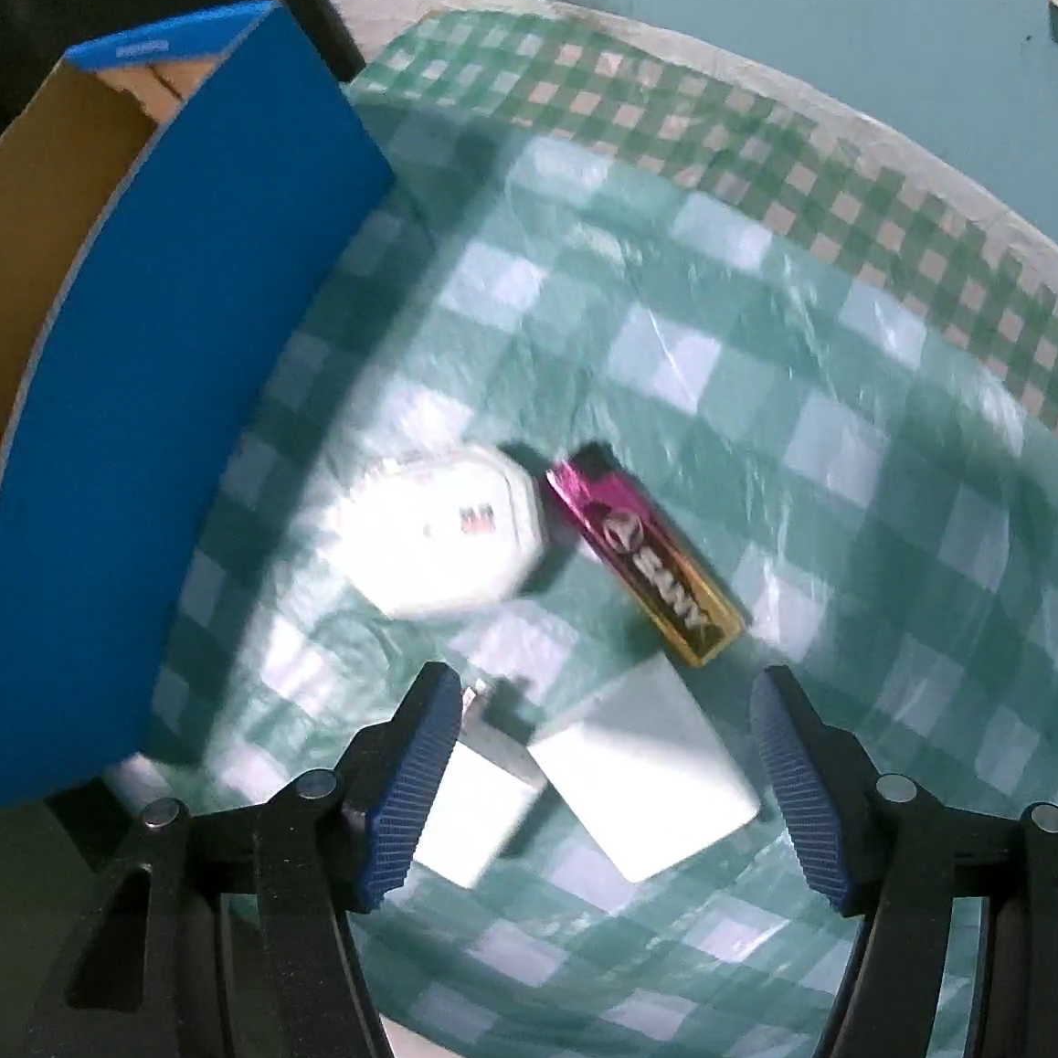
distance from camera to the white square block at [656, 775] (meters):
0.154
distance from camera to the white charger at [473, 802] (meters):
0.159
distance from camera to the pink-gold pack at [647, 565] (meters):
0.173
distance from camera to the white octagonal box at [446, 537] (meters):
0.167
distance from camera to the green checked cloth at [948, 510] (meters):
0.179
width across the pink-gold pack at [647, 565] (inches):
1.0
